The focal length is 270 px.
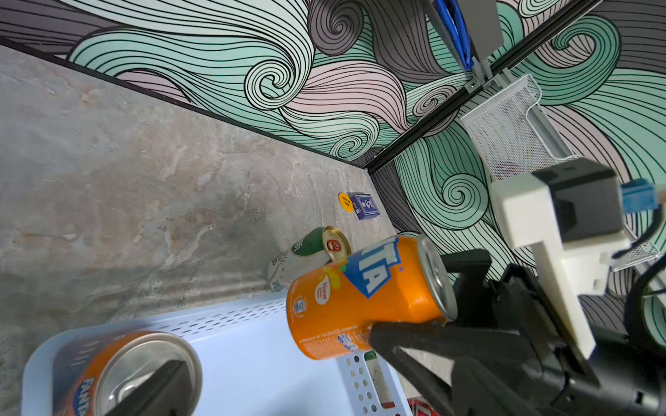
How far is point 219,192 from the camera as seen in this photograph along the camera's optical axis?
39.9cm

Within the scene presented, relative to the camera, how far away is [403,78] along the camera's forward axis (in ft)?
2.149

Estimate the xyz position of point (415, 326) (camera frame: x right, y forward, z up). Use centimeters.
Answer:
(4.7, 15.8, -6.4)

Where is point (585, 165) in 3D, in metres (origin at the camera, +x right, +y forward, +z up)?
(0.132, 0.151, 0.021)

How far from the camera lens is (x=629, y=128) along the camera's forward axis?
0.598 m

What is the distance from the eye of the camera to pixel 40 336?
0.647 feet

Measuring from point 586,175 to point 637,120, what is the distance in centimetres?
68.8

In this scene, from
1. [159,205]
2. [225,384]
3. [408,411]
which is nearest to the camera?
[225,384]

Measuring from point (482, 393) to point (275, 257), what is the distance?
1.104 feet

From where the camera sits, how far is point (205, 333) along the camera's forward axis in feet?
0.893

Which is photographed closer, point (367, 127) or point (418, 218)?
point (367, 127)

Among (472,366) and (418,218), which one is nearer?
(472,366)

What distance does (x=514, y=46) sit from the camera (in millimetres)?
705

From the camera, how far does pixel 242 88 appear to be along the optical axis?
0.494m

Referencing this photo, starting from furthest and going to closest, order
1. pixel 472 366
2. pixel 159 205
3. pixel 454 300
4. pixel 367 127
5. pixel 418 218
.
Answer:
pixel 418 218 → pixel 367 127 → pixel 159 205 → pixel 454 300 → pixel 472 366

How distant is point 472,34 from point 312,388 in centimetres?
48.5

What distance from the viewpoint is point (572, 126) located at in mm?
650

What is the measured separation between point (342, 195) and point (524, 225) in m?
0.538

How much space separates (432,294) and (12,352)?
295 millimetres

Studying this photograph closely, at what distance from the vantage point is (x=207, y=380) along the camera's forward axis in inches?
10.32

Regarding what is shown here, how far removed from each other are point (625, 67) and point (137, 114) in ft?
3.017

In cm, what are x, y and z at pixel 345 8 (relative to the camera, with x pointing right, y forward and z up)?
(1.9, 45.7, 30.3)

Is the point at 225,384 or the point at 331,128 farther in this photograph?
the point at 331,128
